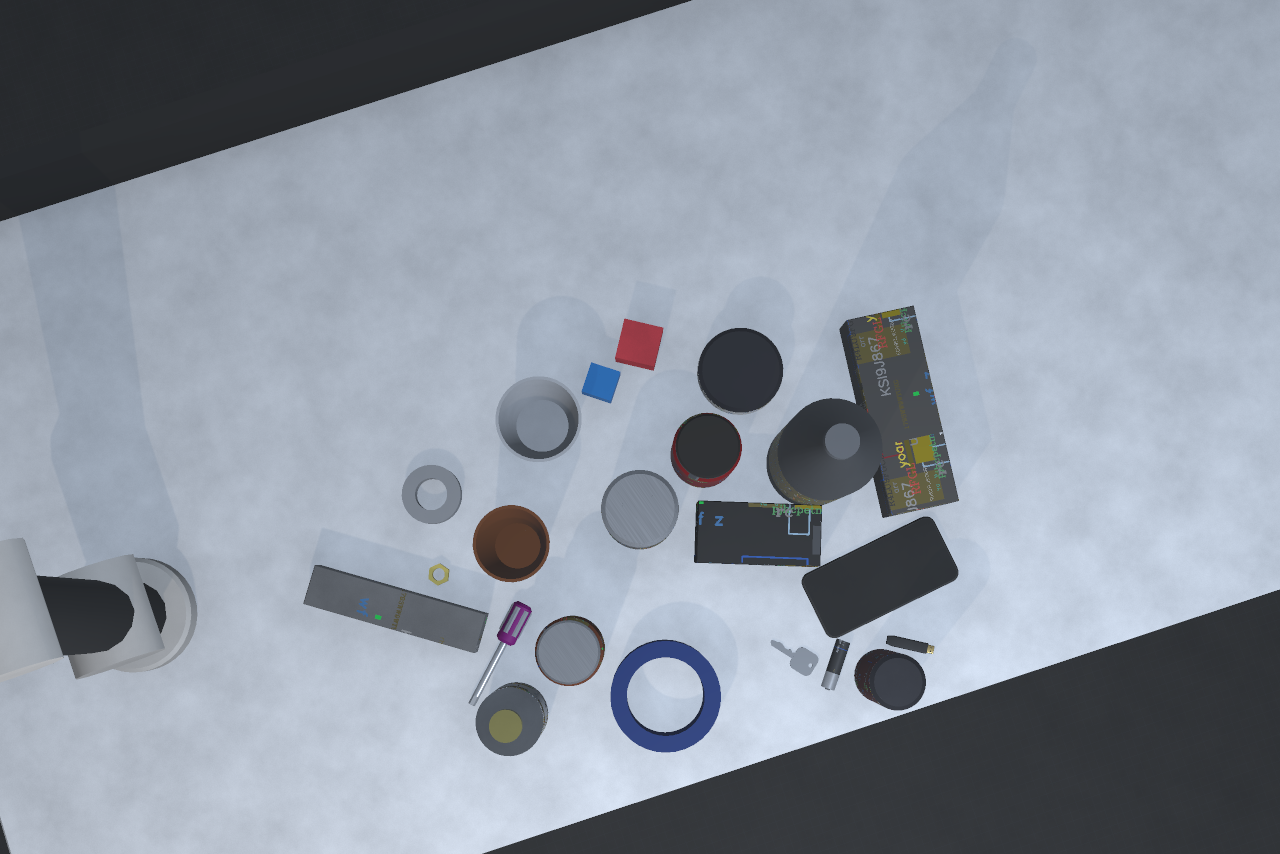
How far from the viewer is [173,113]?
185.3 cm

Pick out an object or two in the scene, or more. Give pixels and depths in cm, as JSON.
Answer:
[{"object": "can", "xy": [890, 679], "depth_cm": 181.8}]

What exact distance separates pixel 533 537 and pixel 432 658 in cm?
15.7

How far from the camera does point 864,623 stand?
6.391 feet

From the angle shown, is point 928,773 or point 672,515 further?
point 928,773

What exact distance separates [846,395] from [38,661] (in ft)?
2.886

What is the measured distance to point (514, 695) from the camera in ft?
5.977

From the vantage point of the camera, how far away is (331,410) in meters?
1.972

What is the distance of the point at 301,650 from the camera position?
195.2cm

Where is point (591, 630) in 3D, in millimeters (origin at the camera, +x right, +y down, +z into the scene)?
(-45, 191, 1832)

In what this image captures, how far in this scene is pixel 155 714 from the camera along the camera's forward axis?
1947mm

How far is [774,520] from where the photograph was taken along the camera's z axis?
6.193 feet

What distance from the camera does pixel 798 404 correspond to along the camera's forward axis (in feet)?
6.475

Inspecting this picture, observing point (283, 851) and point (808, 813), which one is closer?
point (283, 851)

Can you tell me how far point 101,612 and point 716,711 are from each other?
1.955ft

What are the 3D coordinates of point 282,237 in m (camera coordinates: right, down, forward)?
(-0.363, -0.193, 1.986)

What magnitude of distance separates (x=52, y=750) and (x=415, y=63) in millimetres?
770

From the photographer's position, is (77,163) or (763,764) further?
(763,764)
